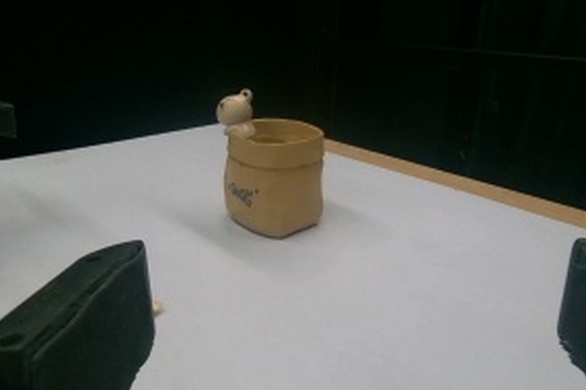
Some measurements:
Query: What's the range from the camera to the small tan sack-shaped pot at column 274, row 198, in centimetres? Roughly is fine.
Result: 34
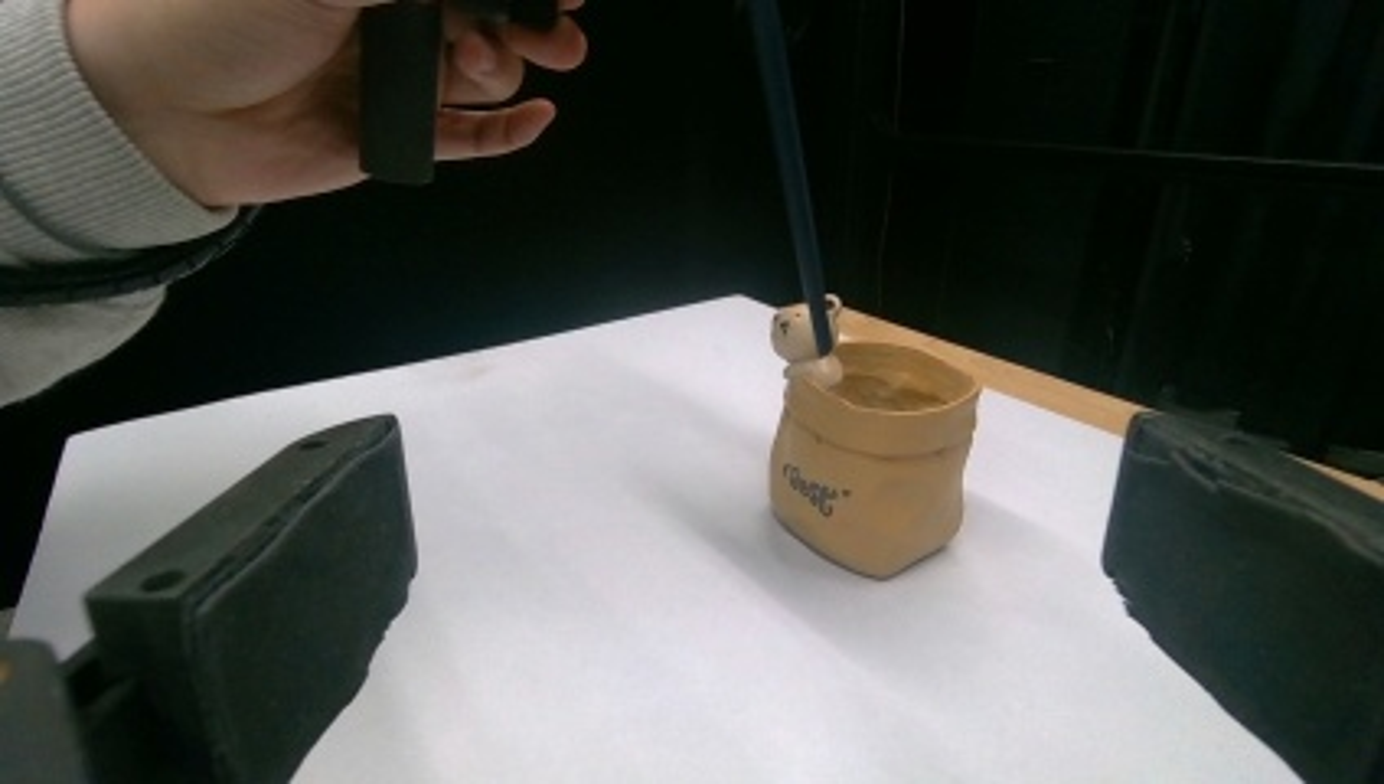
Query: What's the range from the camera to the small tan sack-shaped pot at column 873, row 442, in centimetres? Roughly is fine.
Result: 27
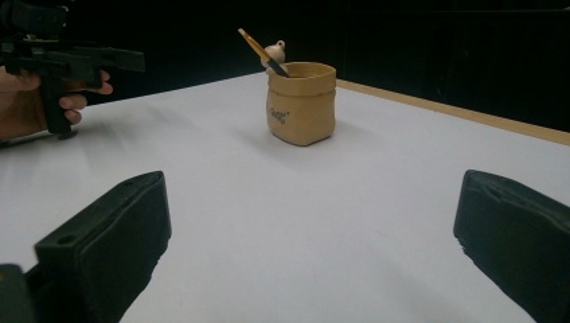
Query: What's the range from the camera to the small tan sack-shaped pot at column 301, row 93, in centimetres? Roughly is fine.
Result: 30
